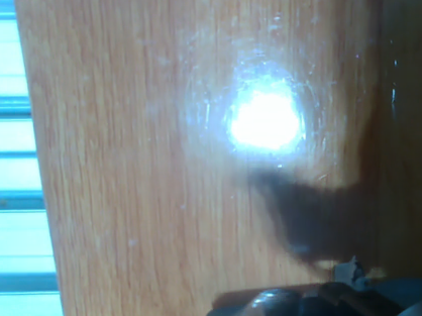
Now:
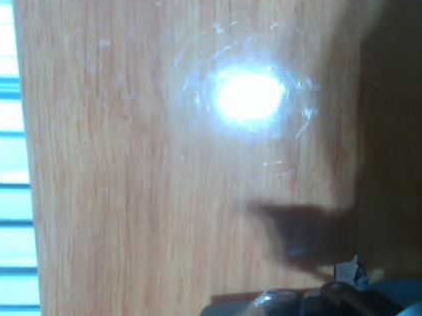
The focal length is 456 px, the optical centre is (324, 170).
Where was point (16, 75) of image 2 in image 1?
[53, 272]
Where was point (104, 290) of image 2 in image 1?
out of view
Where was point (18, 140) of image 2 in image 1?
out of view
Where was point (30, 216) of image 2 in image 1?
out of view
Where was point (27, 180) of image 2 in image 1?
out of view
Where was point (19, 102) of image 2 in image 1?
[57, 294]
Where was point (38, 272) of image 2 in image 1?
out of view
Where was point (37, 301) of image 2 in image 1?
out of view
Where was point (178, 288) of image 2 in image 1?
out of view
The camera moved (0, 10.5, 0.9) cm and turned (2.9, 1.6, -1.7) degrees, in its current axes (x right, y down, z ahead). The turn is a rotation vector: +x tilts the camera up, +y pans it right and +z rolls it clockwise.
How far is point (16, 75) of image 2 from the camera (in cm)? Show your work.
Match in image 1: (53, 272)
Lens distortion: small
With the camera's turn undone = (53, 272) rotated by (-2.9, -1.6, 1.7) degrees = (29, 290)
Disparity in y = 290 − 75 = 215 px
Pixels from centre = 290 − 170 = 120 px
Depth = (focal length × move down − pixels from centre × move ahead) ÷ disparity = (456 × 10.5 − 120 × 0.9) ÷ 215 = (4788 − 108) ÷ 215 = 4680 ÷ 215 = 21.8 cm
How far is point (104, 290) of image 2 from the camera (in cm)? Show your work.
Match in image 1: out of view, so can't triangulate
Depth ≈ 24.0 cm
